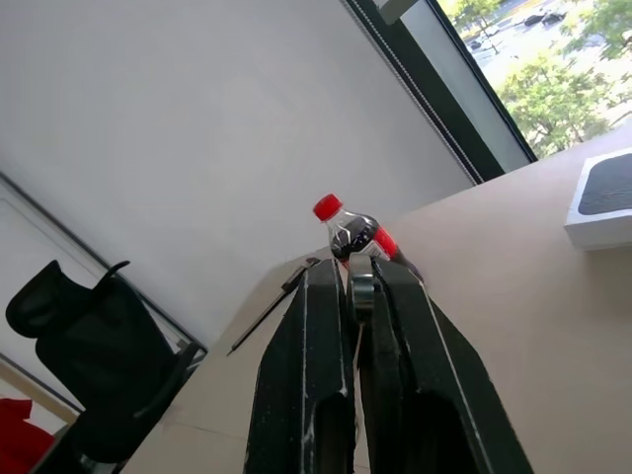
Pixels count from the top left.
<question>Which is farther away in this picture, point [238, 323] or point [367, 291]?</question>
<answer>Point [238, 323].</answer>
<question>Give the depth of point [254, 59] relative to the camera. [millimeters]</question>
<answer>810 millimetres.</answer>
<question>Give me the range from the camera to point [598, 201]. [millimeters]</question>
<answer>297 millimetres.</answer>
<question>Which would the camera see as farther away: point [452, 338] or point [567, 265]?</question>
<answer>Point [567, 265].</answer>
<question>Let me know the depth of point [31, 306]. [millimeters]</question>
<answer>988 millimetres.</answer>
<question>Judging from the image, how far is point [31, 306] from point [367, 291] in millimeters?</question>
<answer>1186 millimetres.</answer>
